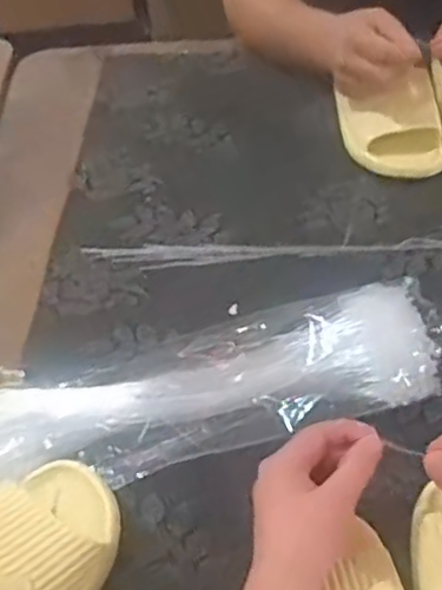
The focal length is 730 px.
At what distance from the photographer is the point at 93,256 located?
0.759 m

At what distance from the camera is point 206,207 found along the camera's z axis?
819 mm

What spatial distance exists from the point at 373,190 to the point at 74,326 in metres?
0.343

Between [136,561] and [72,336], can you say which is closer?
[136,561]

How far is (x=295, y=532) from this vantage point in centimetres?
42.5

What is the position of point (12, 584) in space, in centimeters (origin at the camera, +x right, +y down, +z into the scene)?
(-13.4, 18.5, 46.1)

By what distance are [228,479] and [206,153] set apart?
43.1cm

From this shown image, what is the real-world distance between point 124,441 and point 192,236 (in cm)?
25.0

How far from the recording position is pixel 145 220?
31.15 inches

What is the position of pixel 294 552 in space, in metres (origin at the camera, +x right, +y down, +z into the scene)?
(0.043, 0.155, 0.420)

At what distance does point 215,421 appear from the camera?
0.584 m

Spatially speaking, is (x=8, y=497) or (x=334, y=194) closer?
(x=8, y=497)

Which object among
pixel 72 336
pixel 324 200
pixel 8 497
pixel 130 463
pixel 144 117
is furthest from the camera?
pixel 144 117

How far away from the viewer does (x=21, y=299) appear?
721mm

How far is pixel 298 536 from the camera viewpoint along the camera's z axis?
1.392 feet

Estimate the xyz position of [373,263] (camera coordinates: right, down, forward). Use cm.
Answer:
(14.7, -3.0, 70.1)

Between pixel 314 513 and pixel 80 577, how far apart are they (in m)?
0.173

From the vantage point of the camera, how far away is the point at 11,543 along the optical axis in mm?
484

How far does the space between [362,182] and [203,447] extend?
0.376 meters

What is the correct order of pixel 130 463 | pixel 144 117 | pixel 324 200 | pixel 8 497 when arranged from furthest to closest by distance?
pixel 144 117 > pixel 324 200 > pixel 130 463 > pixel 8 497

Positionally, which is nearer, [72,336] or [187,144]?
[72,336]

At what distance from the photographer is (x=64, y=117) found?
93.0 cm

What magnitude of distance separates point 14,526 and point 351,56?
1.803 ft
